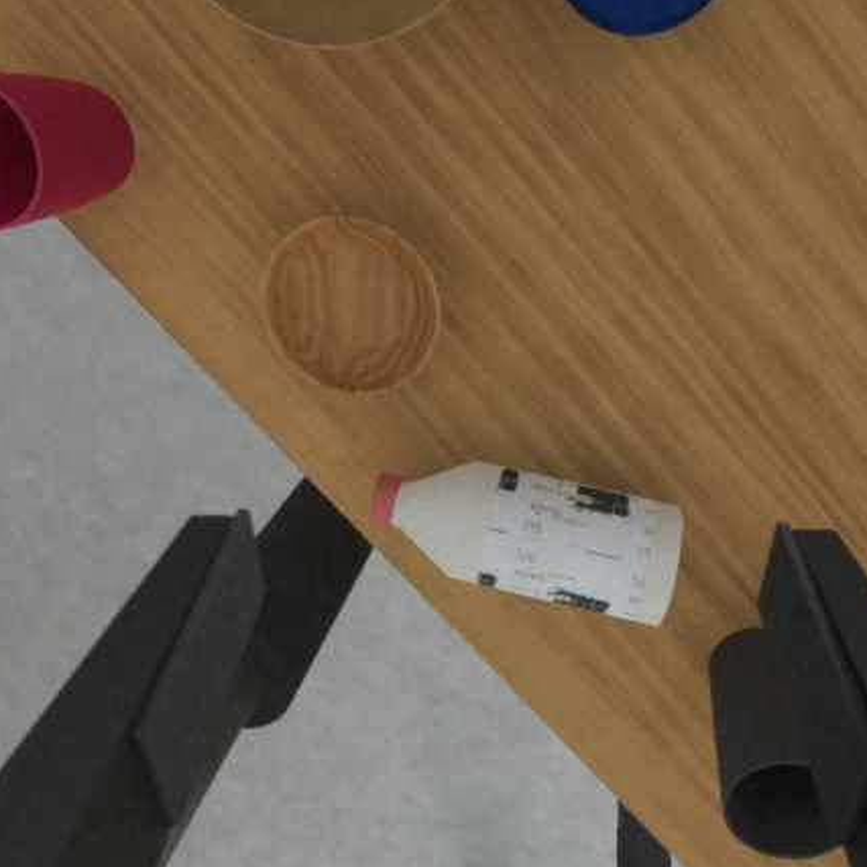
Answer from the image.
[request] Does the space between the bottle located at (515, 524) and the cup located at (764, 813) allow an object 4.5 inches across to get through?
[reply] no
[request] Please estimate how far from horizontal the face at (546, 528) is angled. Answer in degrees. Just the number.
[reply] 40
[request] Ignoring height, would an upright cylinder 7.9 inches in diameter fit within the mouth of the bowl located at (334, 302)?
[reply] no
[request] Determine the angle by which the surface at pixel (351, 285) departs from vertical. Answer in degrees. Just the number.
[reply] 90
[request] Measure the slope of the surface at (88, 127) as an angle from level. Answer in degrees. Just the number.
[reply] 87
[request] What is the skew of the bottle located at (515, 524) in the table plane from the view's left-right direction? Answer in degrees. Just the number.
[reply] 8
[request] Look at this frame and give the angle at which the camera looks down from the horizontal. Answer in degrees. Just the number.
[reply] 62
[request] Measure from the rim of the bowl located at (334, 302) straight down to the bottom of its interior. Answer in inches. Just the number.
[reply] 0.9
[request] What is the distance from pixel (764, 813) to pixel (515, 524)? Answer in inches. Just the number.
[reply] 8.3
